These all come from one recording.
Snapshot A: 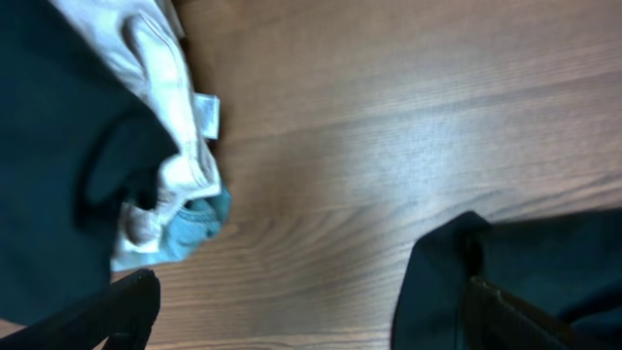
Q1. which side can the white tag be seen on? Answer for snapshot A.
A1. left

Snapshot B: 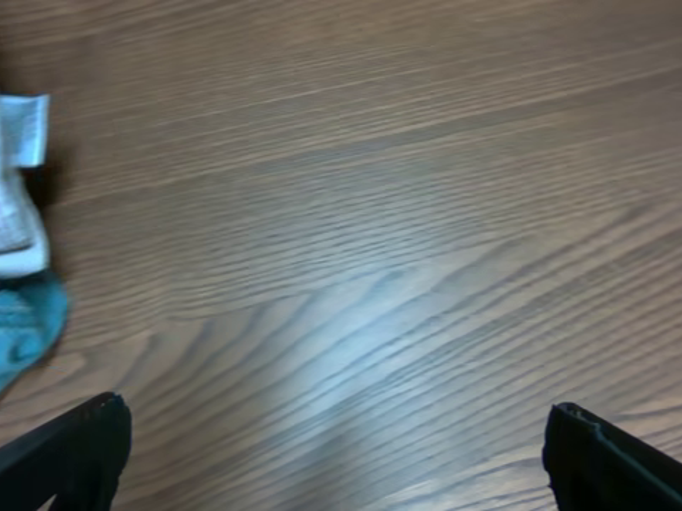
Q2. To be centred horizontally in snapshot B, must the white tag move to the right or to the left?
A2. right

